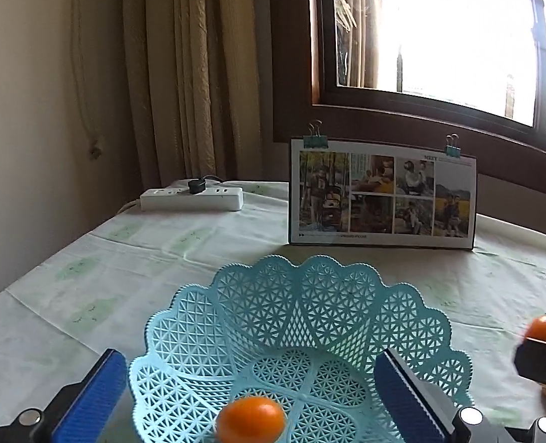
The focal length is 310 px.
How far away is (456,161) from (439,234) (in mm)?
112

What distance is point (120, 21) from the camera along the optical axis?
0.681 meters

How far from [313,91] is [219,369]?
79.0cm

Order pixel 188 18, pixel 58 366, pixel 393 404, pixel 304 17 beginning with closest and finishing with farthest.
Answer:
pixel 393 404
pixel 58 366
pixel 188 18
pixel 304 17

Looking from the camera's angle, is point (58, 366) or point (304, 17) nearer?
point (58, 366)

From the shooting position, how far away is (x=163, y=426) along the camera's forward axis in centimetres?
13.6

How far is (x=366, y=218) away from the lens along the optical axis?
1.337ft

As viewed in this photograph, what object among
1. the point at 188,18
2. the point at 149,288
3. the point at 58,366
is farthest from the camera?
the point at 188,18

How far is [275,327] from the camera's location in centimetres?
24.9

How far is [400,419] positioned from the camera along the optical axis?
0.256 ft

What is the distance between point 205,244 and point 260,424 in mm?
291

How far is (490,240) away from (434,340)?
36.3 centimetres

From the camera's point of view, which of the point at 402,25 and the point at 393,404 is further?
the point at 402,25

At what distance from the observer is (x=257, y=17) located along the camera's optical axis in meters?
0.734

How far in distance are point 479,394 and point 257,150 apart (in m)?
0.765

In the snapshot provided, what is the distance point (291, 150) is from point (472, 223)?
294mm

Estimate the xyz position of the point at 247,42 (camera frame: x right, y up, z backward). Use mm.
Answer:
(-57, 473, -712)

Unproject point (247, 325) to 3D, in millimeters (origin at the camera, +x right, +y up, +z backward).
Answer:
(-20, -85, -243)

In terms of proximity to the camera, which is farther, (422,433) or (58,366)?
(58,366)

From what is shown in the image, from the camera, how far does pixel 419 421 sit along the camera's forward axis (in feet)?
0.223

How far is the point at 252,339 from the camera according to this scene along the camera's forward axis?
239 millimetres

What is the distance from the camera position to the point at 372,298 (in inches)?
9.58

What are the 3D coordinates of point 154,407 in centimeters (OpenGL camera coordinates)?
(-6.7, -10.5, -14.4)
